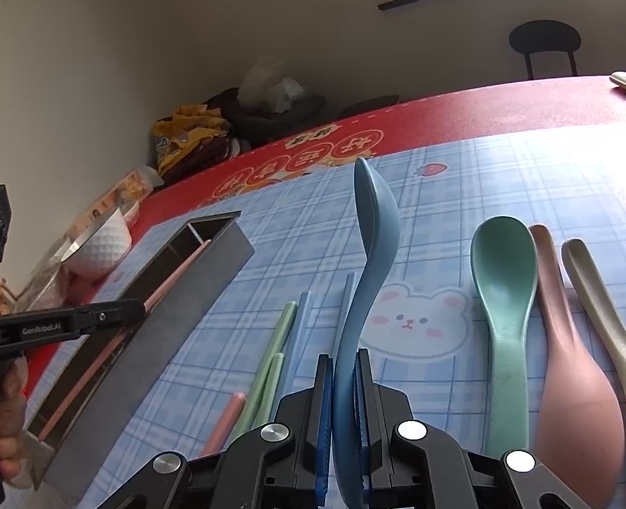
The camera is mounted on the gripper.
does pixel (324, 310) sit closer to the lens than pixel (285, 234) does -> yes
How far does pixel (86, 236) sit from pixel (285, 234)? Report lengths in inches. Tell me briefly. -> Close to 19.8 in.
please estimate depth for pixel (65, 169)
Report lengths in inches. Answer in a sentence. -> I'd say 30.9 in.
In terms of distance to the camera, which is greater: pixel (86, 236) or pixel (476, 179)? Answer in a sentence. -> Pixel (86, 236) is the farther one.
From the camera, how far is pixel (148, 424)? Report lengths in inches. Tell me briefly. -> Looks like 7.9 in.
